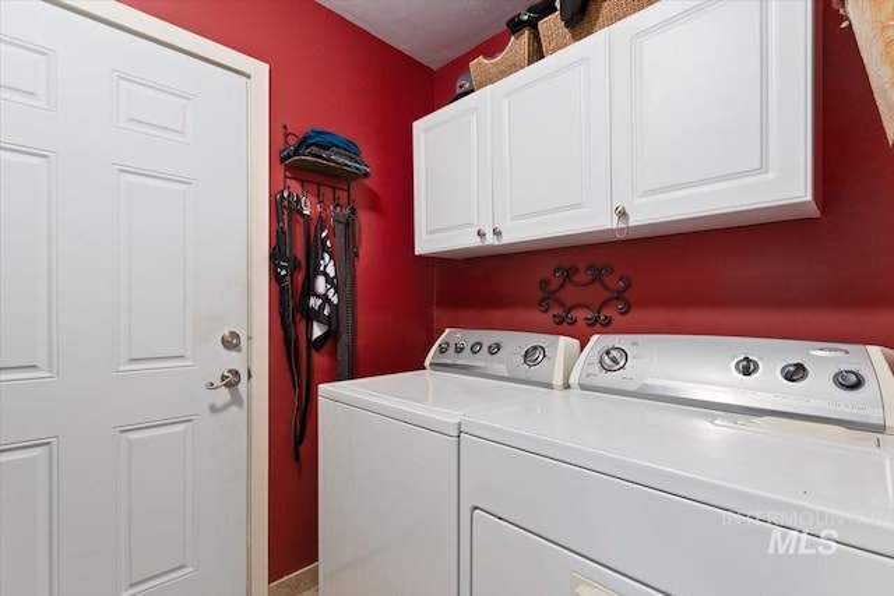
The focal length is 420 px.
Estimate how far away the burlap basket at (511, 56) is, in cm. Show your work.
Opposite edges: (470, 78), (540, 39)
Physical span ≈ 29.8 cm
Span in the image = √((540 − 470)² + (78 − 39)²) = 80 px
Depth = focal length × physical span ÷ span in the image = 420 × 29.8 ÷ 80 = 156.4 cm
